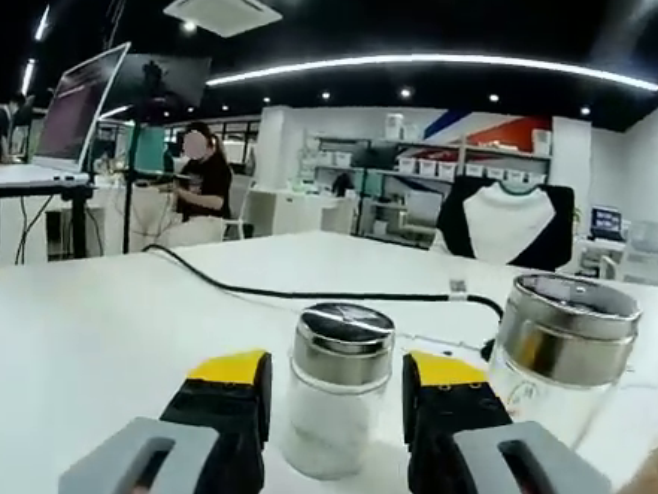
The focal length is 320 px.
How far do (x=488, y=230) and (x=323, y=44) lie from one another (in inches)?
153.71

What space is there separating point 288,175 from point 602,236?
16.092 feet

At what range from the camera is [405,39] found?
3.249 metres

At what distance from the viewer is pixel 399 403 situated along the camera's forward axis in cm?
20.8

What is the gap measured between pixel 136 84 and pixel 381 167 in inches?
109.45

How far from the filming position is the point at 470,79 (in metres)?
4.019

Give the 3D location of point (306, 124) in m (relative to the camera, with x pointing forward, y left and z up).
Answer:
(5.443, 0.419, 2.223)

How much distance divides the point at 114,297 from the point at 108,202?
1.643 m

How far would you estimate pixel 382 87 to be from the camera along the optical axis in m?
4.900

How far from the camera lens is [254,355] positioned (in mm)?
108

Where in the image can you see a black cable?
[312, 294]

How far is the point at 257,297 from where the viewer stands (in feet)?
1.281

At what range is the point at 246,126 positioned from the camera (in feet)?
17.349

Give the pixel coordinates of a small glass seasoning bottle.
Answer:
[330, 387]

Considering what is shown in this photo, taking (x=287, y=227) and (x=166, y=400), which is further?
(x=287, y=227)

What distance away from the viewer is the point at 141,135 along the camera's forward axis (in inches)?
56.89

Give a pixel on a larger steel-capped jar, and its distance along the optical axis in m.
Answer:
(560, 355), 0.070 m

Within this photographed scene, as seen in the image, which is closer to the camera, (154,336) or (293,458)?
(293,458)

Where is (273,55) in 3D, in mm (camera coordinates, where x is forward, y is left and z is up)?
(4129, 870, 2890)

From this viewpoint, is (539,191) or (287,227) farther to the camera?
(287,227)
